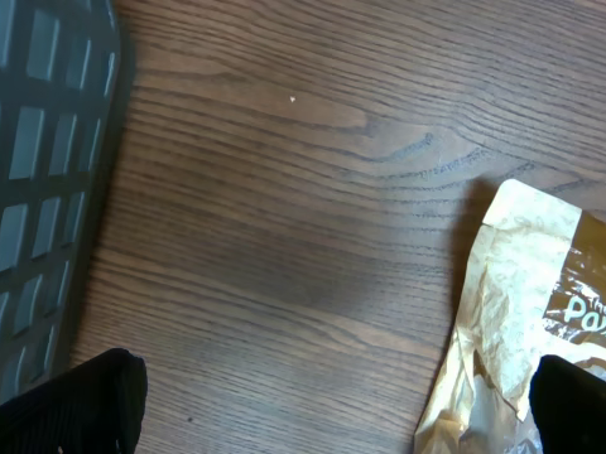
**Question:** Is the grey basket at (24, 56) on the left or right of the gripper as seen in the photo?
**Answer:** left

**Question:** Up or down relative to the camera picture to get the arm pointing at the grey basket?
**Answer:** up

**Question:** Compute the depth of the grey basket in camera coordinates. I need it in cm. Roughly is fine. Just the number.
**Answer:** 13

